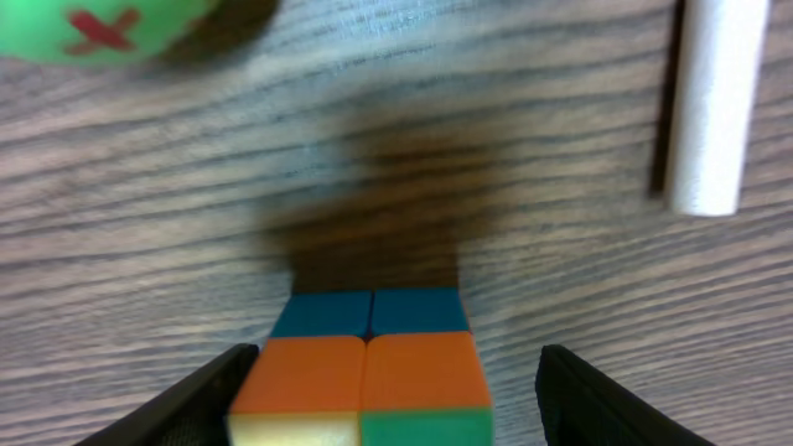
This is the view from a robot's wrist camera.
Prompt: After swapping the positions of the coloured cube at x=423, y=310 and the green ball in an editor, which side of the green ball is the coloured cube at x=423, y=310 on, left or right?
Response: left

Prompt: If detections are sorted by top-left-origin y in ascending order, which comes first, the coloured cube at x=423, y=310 or the green ball?
Response: the green ball

Prompt: If a robot misplaced the green ball onto the coloured cube at x=423, y=310's location, which direction in the image fixes it, left or right?
Response: left

Prompt: If the picture loses rows of pixels from its top, does the green ball outlast the coloured cube at x=423, y=310?
Response: no

Prompt: Would the camera flash's light be weaker by the time it reached the green ball than at the coloured cube at x=423, y=310?
Response: no

